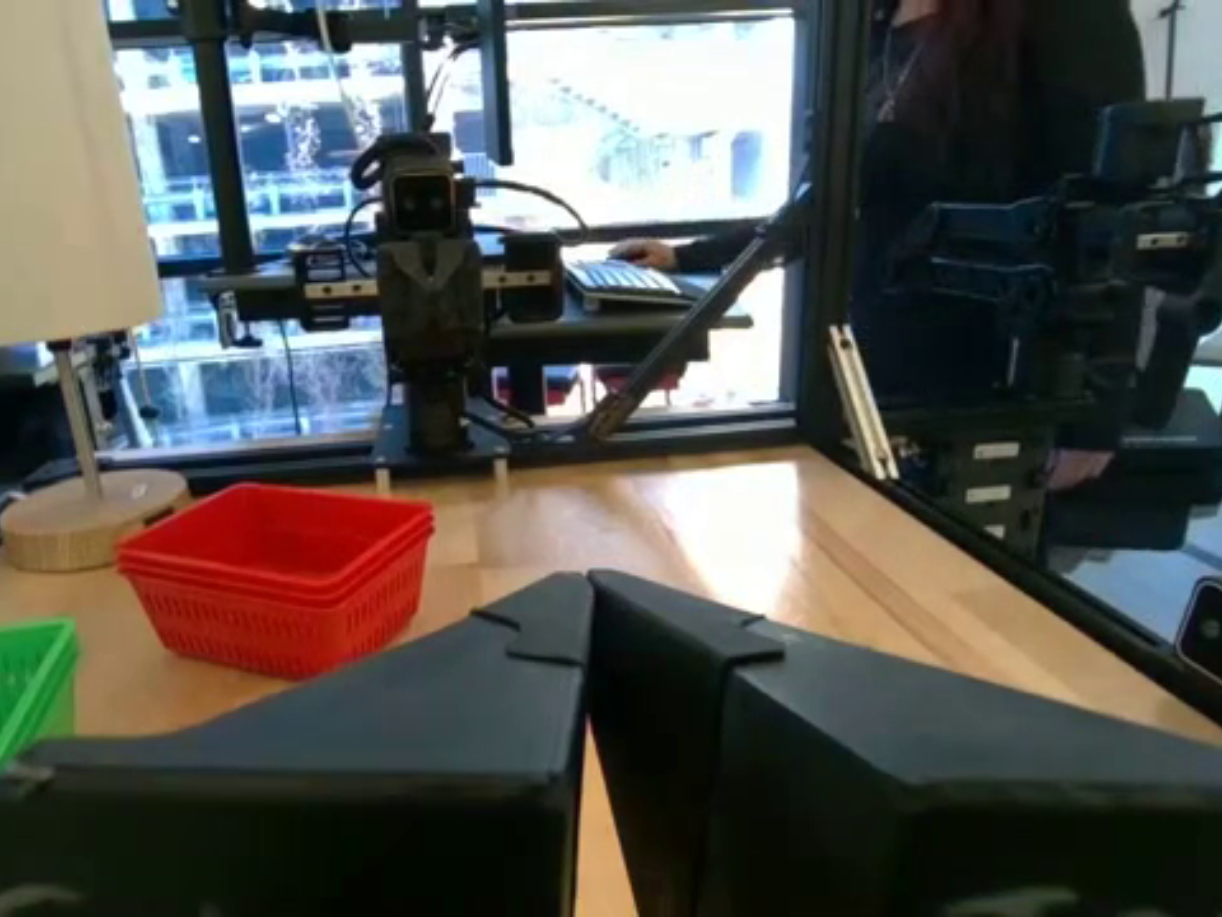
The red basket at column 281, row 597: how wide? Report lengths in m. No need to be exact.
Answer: Probably around 0.18 m.
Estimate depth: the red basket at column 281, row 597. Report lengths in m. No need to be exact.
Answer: It's about 0.44 m away.
